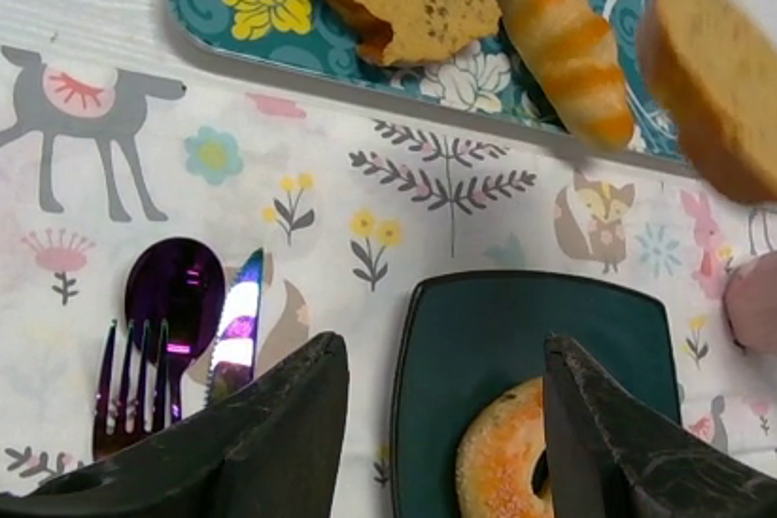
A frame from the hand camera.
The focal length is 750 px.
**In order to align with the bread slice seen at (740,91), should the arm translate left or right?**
Relative to my fingers, the bread slice seen at (740,91) is on my right.

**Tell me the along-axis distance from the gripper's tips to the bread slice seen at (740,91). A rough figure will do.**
The bread slice seen at (740,91) lies ahead of the gripper tips, along the gripper axis, by 6 centimeters.

